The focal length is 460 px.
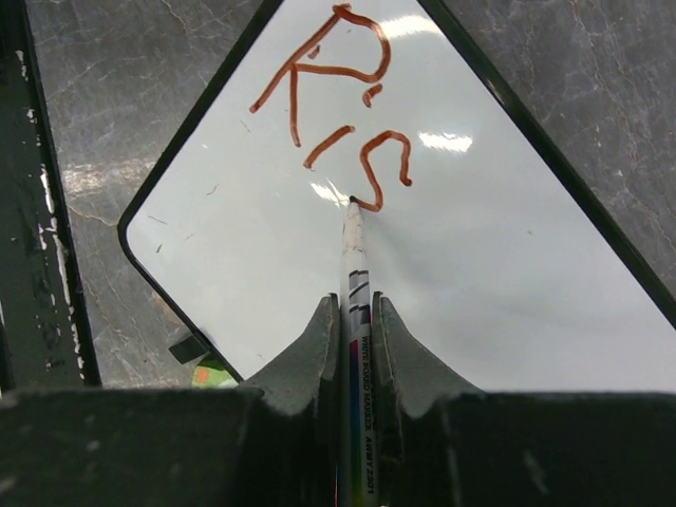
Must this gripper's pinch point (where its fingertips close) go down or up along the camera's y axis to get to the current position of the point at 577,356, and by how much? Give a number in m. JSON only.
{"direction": "down", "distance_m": 0.022}

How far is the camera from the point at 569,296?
0.158 metres

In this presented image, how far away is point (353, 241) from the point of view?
16.4cm

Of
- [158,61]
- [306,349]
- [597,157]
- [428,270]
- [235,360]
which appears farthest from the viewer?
[597,157]

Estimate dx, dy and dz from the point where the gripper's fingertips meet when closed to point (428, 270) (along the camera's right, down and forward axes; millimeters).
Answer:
(29, -10, 33)

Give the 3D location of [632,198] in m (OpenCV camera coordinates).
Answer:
(0.214, -0.040, 0.317)

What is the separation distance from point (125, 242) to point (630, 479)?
278mm

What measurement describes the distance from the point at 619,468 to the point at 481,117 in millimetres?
135

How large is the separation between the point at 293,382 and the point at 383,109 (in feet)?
0.374

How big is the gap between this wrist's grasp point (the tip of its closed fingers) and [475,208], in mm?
55

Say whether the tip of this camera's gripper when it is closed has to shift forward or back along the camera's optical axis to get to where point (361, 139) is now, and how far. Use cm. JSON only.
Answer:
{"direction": "forward", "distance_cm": 2.2}

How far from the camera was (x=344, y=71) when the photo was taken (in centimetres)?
16.3

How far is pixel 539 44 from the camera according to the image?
310mm

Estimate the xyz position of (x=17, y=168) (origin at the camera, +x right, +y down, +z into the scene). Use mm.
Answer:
(-192, -51, 284)

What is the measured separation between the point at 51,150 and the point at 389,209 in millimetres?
234

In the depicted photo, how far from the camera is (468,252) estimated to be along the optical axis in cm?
17.0

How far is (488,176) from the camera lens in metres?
0.154

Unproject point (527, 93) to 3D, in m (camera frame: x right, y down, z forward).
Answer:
(0.132, -0.111, 0.308)

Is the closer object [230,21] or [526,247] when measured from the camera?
[526,247]

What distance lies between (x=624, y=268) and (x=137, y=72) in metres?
0.288

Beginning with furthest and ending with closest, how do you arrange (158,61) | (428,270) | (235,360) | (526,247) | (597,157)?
(597,157), (158,61), (235,360), (428,270), (526,247)

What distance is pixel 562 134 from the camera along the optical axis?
31.1 cm

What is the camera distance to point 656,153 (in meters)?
0.319

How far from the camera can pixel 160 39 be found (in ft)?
0.956

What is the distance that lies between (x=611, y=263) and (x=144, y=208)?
0.725 feet

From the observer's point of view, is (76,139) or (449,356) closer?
(449,356)

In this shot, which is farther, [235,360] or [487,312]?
[235,360]
